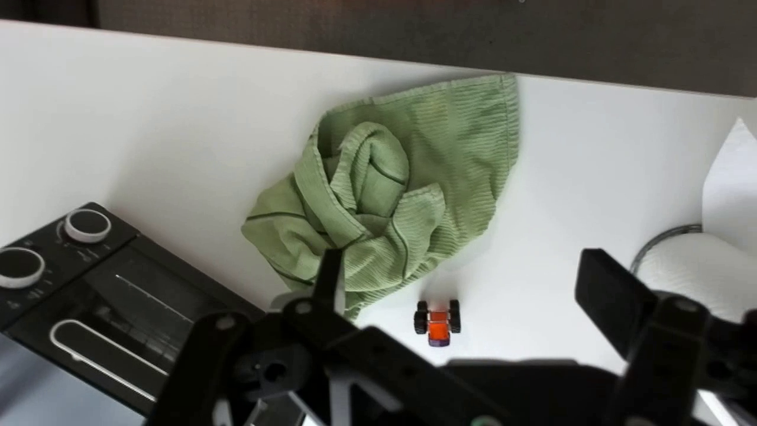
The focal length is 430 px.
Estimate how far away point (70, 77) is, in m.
0.513
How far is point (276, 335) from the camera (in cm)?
11.2
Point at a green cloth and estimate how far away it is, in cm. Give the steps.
Position in the image: (387, 194)
Edges: (342, 105), (452, 254)
Apparent span = √((452 − 342)² + (254 − 105)²) = 185 px
Actual span ≈ 20.8 cm
Distance = focal length × actual span / apparent span = 430 × 20.8 / 185 = 48.3 cm
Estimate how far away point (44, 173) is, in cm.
56.2
